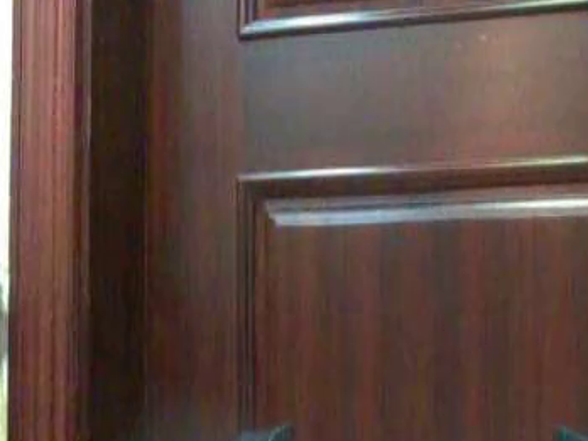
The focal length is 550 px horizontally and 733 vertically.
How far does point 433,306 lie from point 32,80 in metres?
0.460

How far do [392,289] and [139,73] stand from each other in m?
0.356

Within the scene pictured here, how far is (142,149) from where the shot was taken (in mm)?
698

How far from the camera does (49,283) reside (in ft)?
2.001

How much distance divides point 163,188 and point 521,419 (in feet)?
1.528

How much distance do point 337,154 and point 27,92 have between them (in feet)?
1.069

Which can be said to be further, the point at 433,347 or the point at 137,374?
the point at 137,374

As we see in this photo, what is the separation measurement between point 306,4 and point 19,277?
14.98 inches

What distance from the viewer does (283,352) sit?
643 millimetres

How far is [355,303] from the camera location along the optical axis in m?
0.620

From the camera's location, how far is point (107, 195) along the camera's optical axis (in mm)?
643

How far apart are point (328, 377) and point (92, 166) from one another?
0.304m

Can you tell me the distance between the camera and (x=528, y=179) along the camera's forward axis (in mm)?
566

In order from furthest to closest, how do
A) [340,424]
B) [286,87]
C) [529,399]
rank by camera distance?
[286,87] → [340,424] → [529,399]

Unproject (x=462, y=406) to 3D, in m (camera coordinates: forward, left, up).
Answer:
(0.573, -0.186, -0.153)

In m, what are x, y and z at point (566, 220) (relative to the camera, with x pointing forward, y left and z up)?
(0.550, -0.296, 0.001)

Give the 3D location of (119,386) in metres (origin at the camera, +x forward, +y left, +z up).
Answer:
(0.646, 0.188, -0.139)

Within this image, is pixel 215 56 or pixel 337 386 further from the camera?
pixel 215 56

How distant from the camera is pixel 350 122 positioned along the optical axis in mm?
636

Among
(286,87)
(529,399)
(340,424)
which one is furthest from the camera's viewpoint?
(286,87)

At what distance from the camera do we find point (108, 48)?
25.74 inches

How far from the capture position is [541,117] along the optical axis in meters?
0.566
